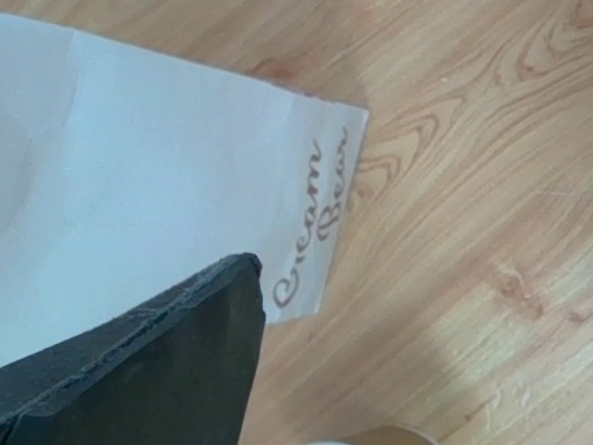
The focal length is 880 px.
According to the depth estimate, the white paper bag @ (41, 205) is 26.8 cm from the camera.
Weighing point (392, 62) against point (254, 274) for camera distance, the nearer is point (254, 274).
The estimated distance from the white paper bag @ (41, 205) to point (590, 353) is 27.4 cm.
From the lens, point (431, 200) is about 45.7 cm away.
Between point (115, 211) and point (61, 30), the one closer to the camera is point (61, 30).
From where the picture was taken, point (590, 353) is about 42.2 cm away.
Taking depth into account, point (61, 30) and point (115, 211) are 6.6 cm apart.
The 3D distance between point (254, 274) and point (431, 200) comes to 31.6 cm.
